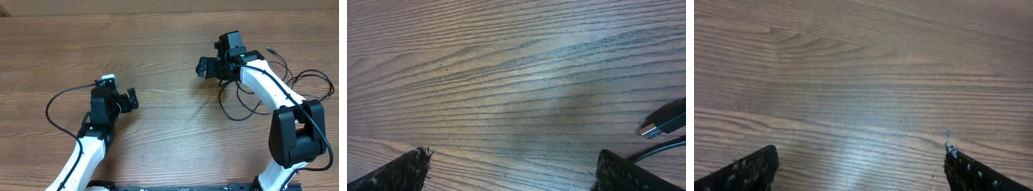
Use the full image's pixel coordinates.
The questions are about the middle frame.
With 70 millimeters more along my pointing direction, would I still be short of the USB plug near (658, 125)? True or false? False
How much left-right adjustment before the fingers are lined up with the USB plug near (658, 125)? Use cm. 10.9 centimeters right
